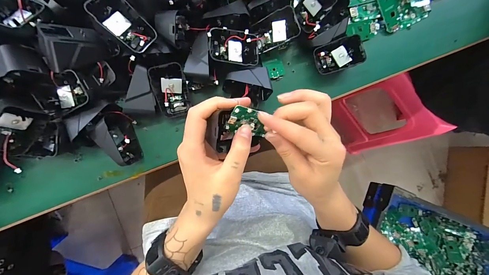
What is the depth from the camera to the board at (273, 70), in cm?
34.5
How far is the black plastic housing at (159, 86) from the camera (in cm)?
30.5
